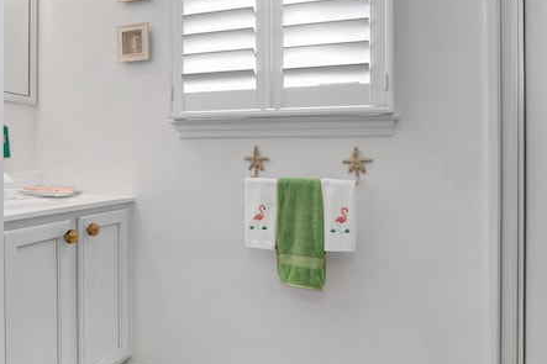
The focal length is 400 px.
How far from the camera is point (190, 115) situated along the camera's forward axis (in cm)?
158

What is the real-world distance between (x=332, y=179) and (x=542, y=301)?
73 centimetres

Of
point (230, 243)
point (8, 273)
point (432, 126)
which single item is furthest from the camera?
point (230, 243)

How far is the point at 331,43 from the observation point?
1395mm

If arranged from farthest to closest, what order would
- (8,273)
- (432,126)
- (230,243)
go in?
(230,243) > (432,126) > (8,273)

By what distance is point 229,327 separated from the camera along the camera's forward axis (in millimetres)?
1664

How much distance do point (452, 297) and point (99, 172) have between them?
1.52 m

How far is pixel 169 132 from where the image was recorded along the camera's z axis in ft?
5.55

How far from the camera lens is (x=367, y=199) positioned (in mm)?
1475

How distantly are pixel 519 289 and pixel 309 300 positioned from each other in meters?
0.72

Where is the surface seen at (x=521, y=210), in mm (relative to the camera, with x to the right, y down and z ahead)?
(647, 73, 1056)

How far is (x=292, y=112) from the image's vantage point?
1458 millimetres

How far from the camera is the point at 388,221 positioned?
4.79ft

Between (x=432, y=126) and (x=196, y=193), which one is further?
(x=196, y=193)

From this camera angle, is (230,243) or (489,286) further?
(230,243)

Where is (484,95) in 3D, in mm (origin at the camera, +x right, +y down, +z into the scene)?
(700, -288, 1327)

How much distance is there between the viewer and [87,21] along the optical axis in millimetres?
1793

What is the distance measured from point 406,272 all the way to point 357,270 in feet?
0.57

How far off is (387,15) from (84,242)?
1337mm

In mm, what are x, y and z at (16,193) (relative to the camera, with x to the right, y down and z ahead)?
(-1077, 45, 1678)

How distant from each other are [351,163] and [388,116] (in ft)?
0.69

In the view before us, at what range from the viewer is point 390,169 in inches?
56.7
